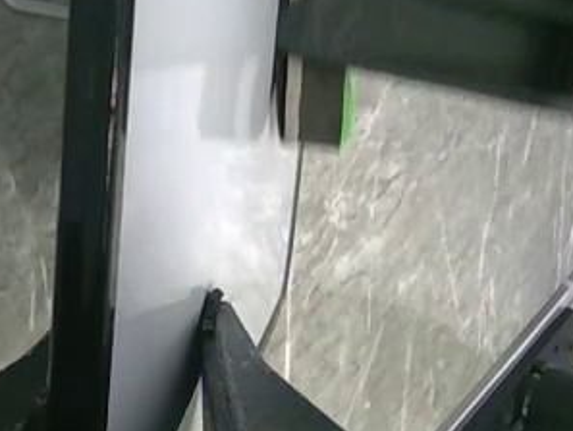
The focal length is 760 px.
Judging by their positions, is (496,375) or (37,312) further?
(496,375)

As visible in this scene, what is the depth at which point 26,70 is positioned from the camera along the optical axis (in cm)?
27.6

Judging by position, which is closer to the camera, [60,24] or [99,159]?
[99,159]

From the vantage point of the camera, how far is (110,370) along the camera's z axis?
96mm

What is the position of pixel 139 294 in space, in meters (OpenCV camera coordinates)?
(-0.021, 0.011, 0.107)

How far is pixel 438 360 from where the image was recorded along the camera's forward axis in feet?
1.80

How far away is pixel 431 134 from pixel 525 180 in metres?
0.15

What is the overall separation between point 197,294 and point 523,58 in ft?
0.36

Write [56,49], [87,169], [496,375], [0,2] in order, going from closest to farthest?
1. [87,169]
2. [0,2]
3. [56,49]
4. [496,375]

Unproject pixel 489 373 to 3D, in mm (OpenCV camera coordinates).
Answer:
(157, 125, 617)

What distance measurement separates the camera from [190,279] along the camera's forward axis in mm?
136

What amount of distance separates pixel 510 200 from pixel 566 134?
0.344 ft

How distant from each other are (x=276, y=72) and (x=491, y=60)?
56 mm

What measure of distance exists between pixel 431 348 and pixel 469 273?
6.6 centimetres

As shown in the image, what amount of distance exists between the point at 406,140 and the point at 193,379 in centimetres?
35.7

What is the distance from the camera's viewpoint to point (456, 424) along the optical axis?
584mm

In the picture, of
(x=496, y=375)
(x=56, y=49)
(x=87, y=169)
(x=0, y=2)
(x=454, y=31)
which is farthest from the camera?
(x=496, y=375)

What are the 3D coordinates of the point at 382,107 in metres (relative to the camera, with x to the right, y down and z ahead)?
(0.055, -0.063, 0.456)

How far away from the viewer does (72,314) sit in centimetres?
9.0

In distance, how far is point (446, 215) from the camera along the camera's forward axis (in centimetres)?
53.1

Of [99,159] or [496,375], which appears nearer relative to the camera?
[99,159]

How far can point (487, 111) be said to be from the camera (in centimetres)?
55.5

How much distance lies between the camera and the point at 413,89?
480mm
